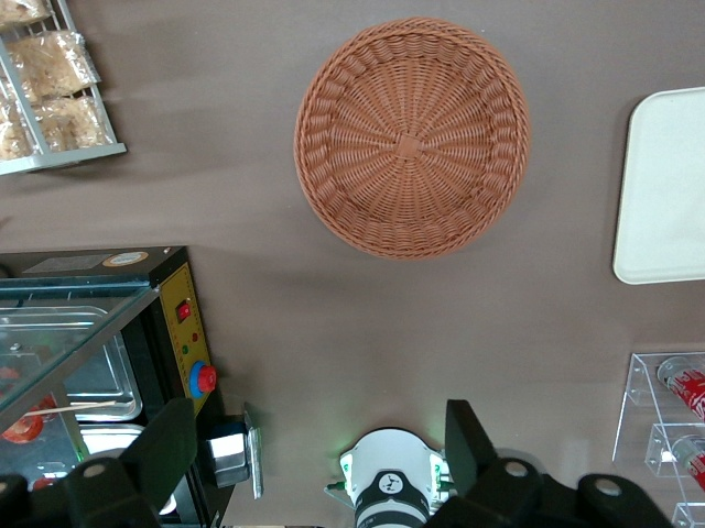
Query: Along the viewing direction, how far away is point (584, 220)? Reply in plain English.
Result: In camera coordinates, point (584, 220) has a depth of 60.6cm.
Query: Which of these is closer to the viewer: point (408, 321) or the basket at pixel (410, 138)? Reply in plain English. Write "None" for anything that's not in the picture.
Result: Of the basket at pixel (410, 138) and point (408, 321), the one nearer the lens is the basket at pixel (410, 138).
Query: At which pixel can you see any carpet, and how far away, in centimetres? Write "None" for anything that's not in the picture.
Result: None
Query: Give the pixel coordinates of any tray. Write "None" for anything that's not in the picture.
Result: (668, 186)
